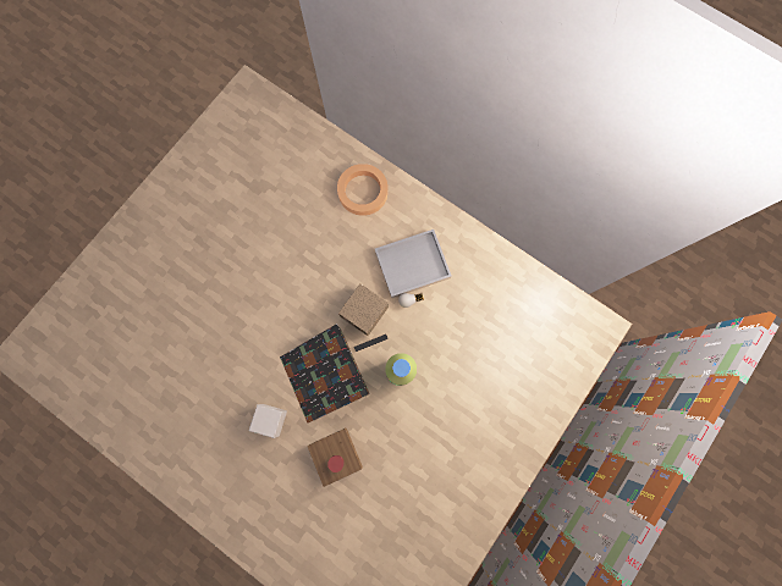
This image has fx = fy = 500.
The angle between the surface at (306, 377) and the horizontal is 31 degrees.
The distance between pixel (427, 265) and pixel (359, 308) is 174 mm.
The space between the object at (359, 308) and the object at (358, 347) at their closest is 9 mm.
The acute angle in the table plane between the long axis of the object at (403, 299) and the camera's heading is 76 degrees.
